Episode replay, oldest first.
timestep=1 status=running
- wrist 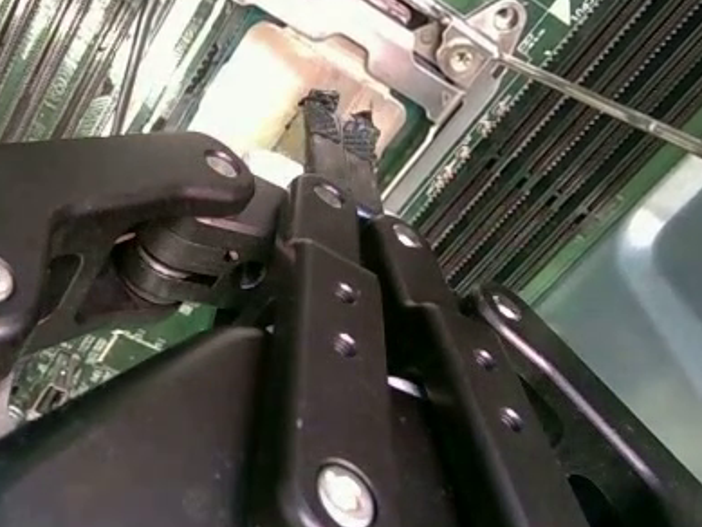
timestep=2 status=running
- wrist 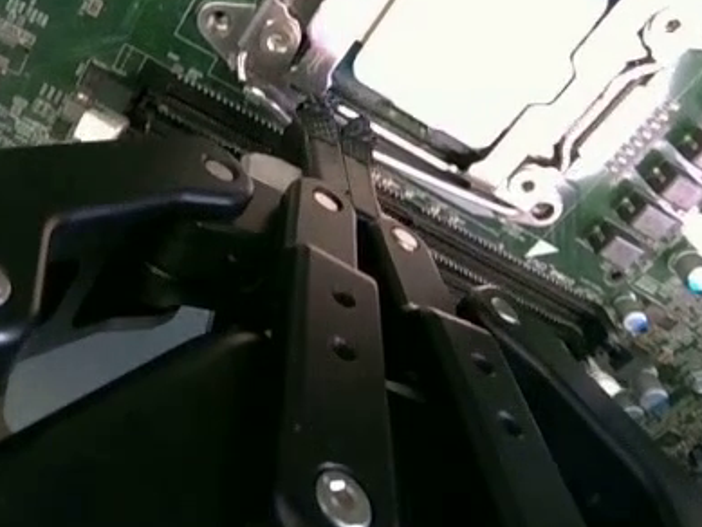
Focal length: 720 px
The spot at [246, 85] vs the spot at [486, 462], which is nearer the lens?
spot at [486, 462]
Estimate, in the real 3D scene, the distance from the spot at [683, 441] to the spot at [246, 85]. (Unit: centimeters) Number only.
18.4
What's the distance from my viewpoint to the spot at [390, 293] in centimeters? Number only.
11.1
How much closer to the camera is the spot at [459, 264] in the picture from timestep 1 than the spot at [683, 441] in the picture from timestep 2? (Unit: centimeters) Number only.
4.6
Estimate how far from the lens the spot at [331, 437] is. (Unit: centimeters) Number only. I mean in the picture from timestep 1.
6.9
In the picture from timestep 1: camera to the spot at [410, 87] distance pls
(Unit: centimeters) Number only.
16.3
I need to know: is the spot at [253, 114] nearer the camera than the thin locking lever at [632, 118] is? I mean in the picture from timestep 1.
Nope.
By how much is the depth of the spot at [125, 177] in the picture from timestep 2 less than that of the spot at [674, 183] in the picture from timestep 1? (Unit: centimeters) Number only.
9.7
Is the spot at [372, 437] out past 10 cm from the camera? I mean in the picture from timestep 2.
Nope.
